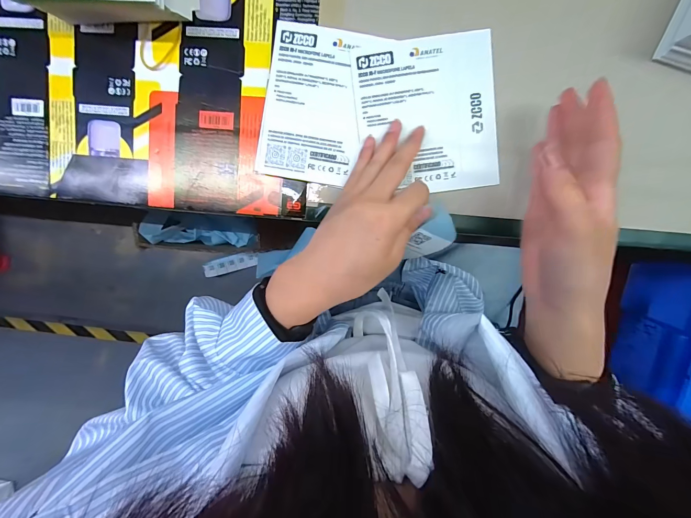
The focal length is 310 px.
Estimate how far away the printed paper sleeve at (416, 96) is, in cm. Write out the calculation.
Edges: (431, 36), (431, 192)
True size: about 12.7 cm
Size in the image = 192 - 36 = 156 px
Depth = focal length * true size / size in the image = 310 * 12.7 / 156 = 25.2 cm
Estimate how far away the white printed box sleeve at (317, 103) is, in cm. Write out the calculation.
Edges: (328, 27), (304, 180)
True size: about 12.8 cm
Size in the image = sqrt((328 - 304)^2 + (180 - 27)^2) = 155 px
Depth = focal length * true size / size in the image = 310 * 12.8 / 155 = 25.6 cm
